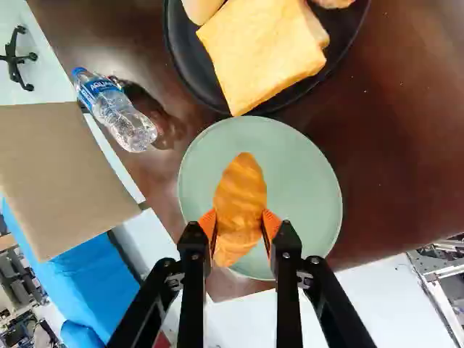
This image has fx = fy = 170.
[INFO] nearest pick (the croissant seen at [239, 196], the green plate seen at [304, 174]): the croissant
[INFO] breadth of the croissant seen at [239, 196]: 0.052 meters
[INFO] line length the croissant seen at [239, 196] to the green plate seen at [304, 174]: 0.109 meters
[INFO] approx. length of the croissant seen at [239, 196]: 0.109 meters
